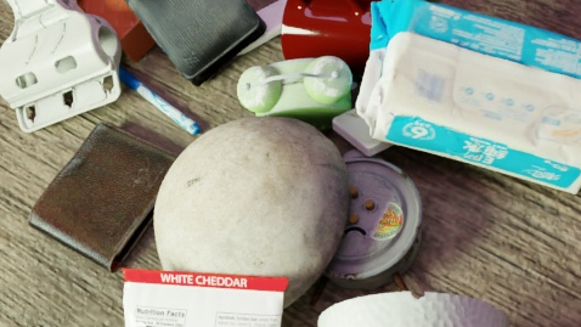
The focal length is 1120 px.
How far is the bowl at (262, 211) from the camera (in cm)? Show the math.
Edge pixels: (154, 210), (348, 210)
Physical size ≈ 15.2 cm
Apparent size = 348 - 154 = 194 px
Distance = focal length * physical size / apparent size = 1120 * 15.2 / 194 = 87.8 cm
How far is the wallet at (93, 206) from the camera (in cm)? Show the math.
Edge pixels: (138, 137), (72, 250)
Physical size ≈ 11.4 cm
Apparent size = sqrt((138 - 72)^2 + (250 - 137)^2) = 131 px
Distance = focal length * physical size / apparent size = 1120 * 11.4 / 131 = 97.5 cm
